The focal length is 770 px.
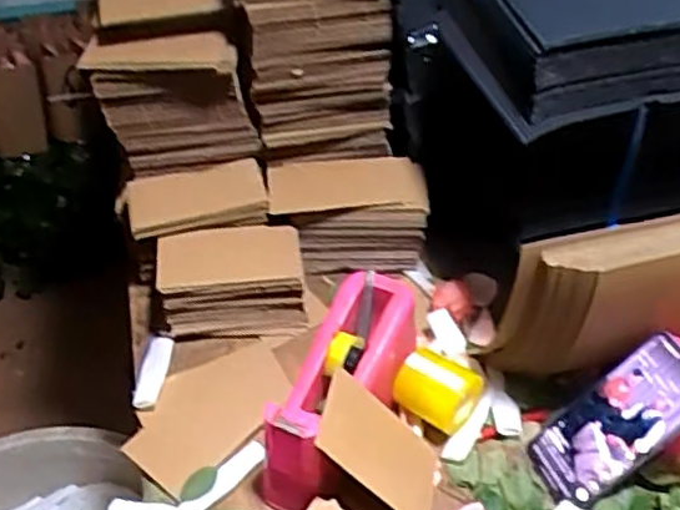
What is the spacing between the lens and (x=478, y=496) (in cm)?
65.1

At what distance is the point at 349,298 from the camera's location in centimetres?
69.7

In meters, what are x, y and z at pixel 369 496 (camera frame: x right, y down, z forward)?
(0.024, 0.195, 0.618)

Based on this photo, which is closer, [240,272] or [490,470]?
[490,470]

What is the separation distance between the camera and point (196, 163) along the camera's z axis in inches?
33.31

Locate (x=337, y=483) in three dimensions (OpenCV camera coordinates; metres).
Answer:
(-0.002, 0.184, 0.617)

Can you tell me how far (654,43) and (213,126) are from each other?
18.06 inches

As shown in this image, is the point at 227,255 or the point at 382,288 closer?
the point at 382,288

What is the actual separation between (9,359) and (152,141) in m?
1.333

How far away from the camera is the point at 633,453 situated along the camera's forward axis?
0.619m

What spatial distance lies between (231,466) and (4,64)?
1.605 meters

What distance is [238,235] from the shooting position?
0.822 metres

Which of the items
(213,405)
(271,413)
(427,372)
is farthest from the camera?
(213,405)

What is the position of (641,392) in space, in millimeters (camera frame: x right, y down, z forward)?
(250, 114, 636)

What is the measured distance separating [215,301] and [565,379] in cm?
34.9

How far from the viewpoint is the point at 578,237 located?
1.942 ft

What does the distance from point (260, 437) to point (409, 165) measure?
0.343m

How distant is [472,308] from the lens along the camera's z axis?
790 millimetres

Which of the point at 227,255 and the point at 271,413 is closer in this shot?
the point at 271,413

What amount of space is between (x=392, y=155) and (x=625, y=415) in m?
0.379

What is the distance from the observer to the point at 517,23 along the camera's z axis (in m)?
0.609

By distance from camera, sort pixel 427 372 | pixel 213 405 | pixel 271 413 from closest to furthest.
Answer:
pixel 271 413 → pixel 427 372 → pixel 213 405

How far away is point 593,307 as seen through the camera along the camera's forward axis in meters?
0.611
